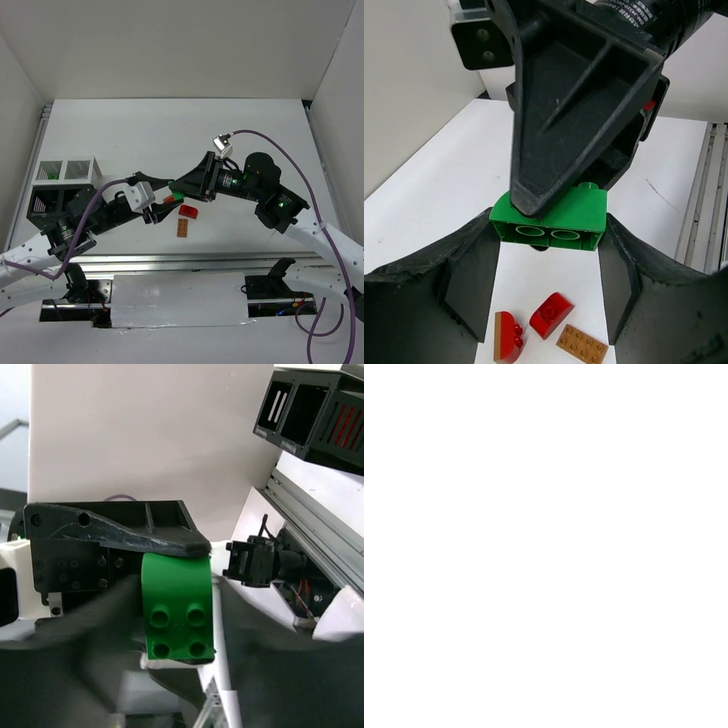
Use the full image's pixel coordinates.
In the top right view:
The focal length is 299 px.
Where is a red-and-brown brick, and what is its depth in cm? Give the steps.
Pixel: (508, 336)
Edges: (494, 337), (522, 337)
Span in the image = 522 - 494 = 28 px
True span ~ 3.8 cm
Distance from the camera = focal length * true span / span in the image = 299 * 3.8 / 28 = 40.6 cm
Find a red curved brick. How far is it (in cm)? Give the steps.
Pixel: (551, 315)
Edges: (535, 331), (564, 298)
Span in the image = sqrt((564 - 535)**2 + (331 - 298)**2) = 44 px
True span ~ 6.0 cm
Distance from the camera = focal length * true span / span in the image = 299 * 6.0 / 44 = 40.8 cm
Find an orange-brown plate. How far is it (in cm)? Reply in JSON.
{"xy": [582, 345], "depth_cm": 39.7}
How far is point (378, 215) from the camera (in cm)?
66.8
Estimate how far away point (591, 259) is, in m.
0.492
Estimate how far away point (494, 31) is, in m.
0.203
